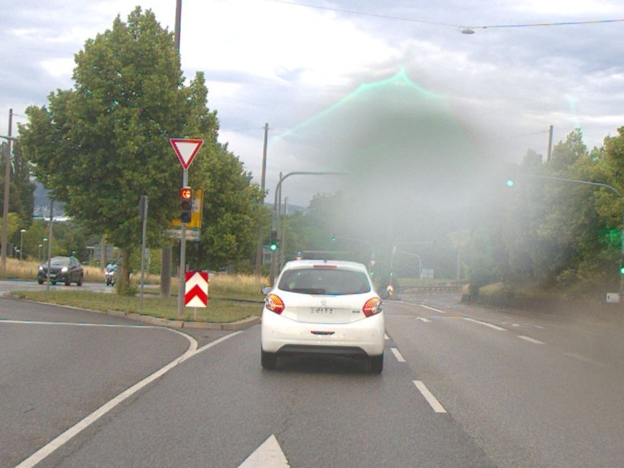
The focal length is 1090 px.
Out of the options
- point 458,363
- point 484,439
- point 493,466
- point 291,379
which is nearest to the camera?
point 493,466

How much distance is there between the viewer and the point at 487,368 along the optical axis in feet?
53.5

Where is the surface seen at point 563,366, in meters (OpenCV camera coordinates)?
(3.96, 1.98, 17.15)

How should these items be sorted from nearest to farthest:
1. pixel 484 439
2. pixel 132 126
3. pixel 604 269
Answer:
1. pixel 484 439
2. pixel 132 126
3. pixel 604 269

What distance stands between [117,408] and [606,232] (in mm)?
45164

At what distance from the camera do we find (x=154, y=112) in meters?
37.6

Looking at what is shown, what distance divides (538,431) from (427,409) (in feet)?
5.12

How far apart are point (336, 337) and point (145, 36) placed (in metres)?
26.1

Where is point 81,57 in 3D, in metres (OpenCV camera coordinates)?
(-8.04, -5.87, 38.06)

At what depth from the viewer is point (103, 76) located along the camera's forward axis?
37.6m

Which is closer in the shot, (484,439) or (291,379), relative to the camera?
(484,439)

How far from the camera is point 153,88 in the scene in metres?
37.1

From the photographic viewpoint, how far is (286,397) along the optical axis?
1188 cm

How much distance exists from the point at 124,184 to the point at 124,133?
5.48 ft

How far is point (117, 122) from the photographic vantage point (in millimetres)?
37208

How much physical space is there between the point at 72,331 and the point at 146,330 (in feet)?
5.87

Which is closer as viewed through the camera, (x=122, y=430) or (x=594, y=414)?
(x=122, y=430)

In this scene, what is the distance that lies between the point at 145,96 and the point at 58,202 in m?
4.73

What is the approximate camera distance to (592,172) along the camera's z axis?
51.5 m

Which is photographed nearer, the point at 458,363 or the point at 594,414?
the point at 594,414

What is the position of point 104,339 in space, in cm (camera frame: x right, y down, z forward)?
(-372, 180, 1955)

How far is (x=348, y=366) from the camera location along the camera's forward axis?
15731 mm

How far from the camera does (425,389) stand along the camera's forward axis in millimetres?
12990
